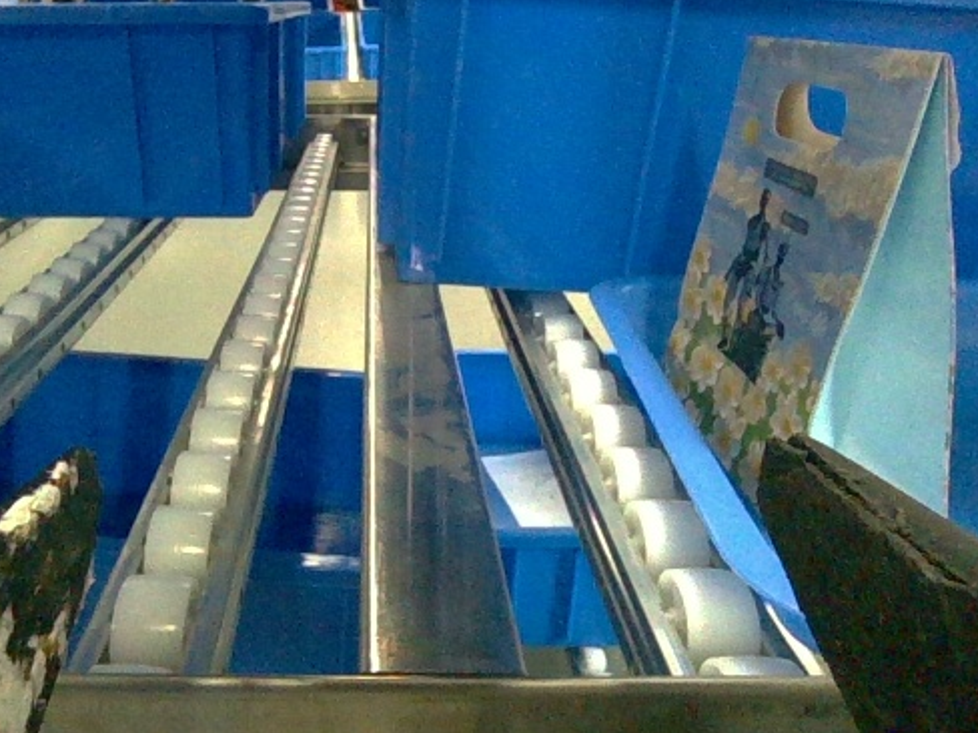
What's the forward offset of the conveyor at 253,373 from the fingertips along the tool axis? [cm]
About 25.3 centimeters.
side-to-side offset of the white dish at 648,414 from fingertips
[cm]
I don't see a white dish.
